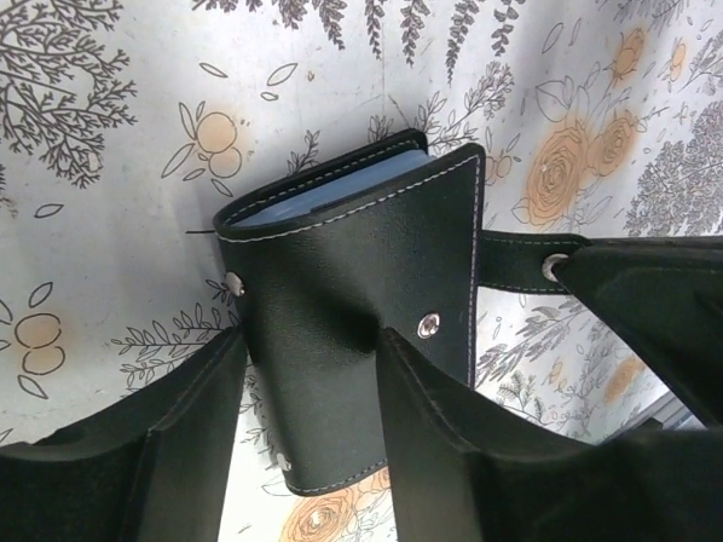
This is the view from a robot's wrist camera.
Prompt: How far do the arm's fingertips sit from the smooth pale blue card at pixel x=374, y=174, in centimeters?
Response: 4.9 cm

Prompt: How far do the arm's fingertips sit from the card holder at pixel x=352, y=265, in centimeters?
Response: 2.7 cm

